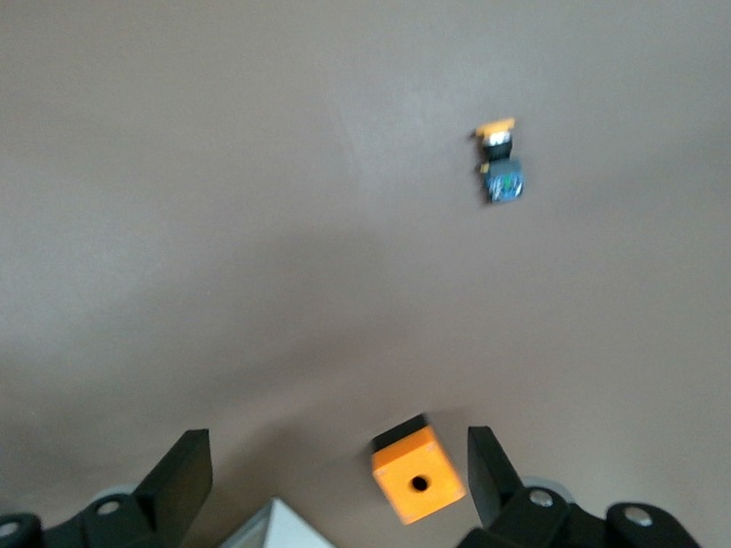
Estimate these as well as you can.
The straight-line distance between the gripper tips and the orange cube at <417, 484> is 377 millimetres.
